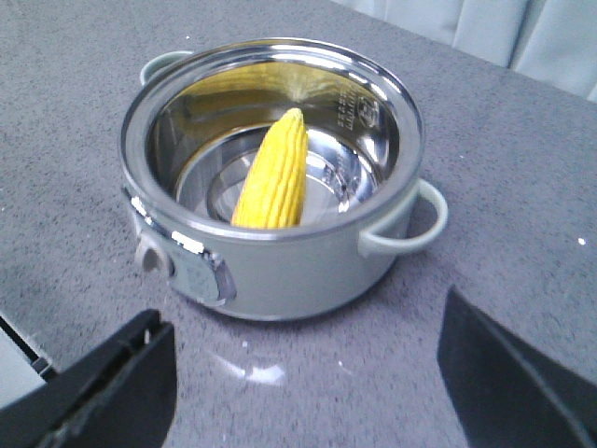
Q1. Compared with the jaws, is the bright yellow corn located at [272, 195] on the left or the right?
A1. Left

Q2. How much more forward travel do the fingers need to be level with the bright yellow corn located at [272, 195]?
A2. 24.9 centimeters

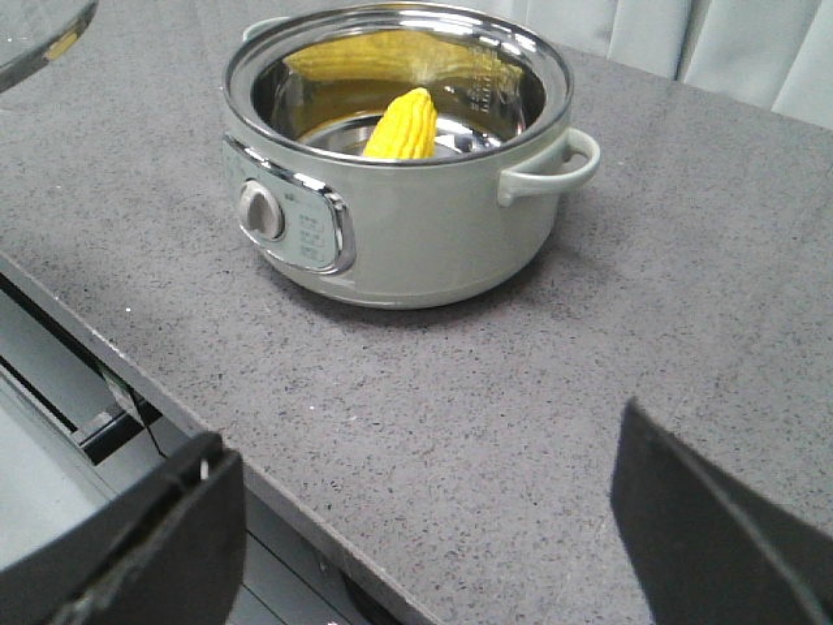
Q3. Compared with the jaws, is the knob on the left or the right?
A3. Left

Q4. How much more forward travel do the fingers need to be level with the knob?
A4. 29.9 centimeters

